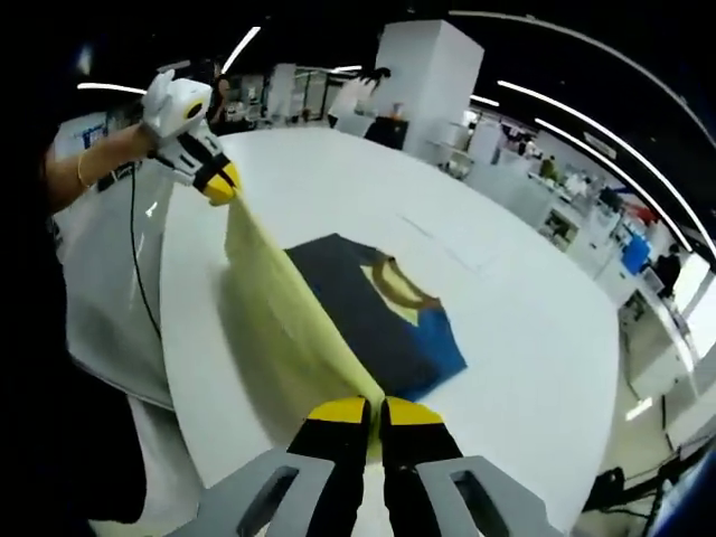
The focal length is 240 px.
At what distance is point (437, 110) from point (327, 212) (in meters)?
2.808

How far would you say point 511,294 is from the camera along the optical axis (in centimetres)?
44.3

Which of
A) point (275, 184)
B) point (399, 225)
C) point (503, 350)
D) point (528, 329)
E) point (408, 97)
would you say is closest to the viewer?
point (503, 350)

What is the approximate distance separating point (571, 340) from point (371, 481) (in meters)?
0.480

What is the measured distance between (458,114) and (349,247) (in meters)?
3.204

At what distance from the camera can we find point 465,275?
17.90 inches

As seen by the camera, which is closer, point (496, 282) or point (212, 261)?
point (212, 261)

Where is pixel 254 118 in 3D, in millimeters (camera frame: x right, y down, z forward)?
(-2426, -3538, 3622)

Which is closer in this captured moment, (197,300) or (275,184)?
(197,300)

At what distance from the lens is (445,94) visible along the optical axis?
2.150 meters

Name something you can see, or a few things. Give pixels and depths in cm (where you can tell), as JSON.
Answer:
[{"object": "dark panel", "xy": [359, 313], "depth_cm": 33.3}, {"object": "raised yellow sheet", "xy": [286, 326]}]

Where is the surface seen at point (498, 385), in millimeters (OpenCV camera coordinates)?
(181, 140, 280)

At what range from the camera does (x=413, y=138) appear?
94.69 inches

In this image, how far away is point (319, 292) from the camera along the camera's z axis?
0.347 metres

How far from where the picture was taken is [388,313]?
0.343 m

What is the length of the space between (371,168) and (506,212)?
0.573m

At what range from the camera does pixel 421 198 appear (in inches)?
27.57

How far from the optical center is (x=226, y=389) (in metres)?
0.221
